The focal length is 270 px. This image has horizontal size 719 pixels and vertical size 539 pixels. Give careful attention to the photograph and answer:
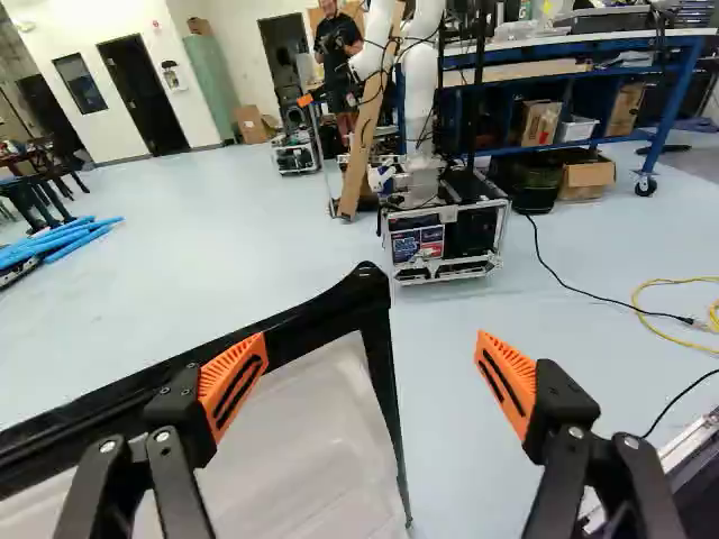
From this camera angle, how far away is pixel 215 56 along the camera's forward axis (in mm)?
4821

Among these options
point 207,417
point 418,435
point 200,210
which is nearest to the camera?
point 207,417

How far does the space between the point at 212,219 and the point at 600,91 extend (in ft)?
10.782

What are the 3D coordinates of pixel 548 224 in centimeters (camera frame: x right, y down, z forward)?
(122.4, -40.3, 183.1)

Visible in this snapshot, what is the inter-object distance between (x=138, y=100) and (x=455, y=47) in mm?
6461

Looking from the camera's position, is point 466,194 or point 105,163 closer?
point 466,194

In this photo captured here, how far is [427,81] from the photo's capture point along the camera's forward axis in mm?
1020

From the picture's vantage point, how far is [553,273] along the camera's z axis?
141.9 cm

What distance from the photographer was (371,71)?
1002 millimetres

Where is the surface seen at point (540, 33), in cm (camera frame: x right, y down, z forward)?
(103.0, -151.8, 156.6)

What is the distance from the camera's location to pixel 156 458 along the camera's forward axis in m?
0.095

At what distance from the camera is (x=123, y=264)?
201.8cm

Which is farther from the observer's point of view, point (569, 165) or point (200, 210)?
point (200, 210)

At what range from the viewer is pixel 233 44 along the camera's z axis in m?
4.907

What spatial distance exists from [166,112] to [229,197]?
409.4 cm

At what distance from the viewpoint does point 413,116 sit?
1.104 metres

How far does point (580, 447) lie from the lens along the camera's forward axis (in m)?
0.099

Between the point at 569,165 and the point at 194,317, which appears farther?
the point at 569,165

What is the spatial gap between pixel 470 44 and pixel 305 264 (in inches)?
67.04

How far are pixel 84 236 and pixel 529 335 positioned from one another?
146.42 inches

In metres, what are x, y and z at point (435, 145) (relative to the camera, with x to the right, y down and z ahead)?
(0.295, -0.631, 1.225)

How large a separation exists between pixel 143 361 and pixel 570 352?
6.085ft

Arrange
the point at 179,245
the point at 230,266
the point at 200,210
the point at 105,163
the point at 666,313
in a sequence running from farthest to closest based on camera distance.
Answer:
the point at 105,163 > the point at 200,210 > the point at 179,245 > the point at 230,266 > the point at 666,313
